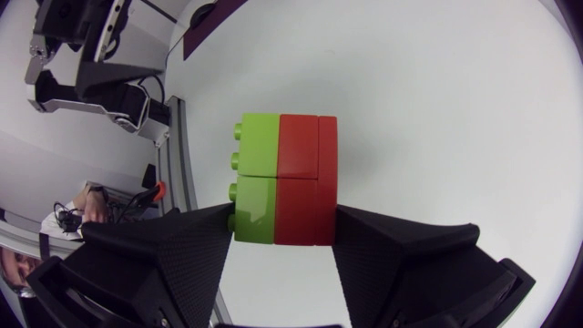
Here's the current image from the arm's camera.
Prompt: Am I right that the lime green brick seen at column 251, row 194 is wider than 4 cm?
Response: Nope.

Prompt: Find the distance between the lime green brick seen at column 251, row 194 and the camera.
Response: 11.0 cm.

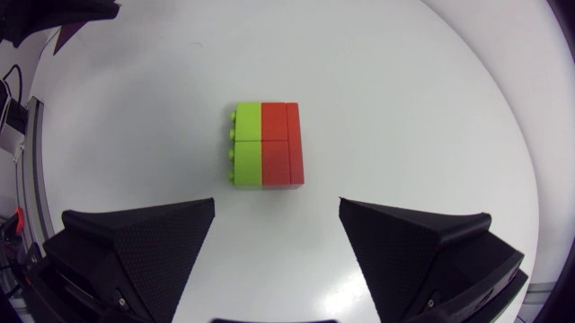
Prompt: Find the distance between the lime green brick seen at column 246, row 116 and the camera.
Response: 15.0 cm.

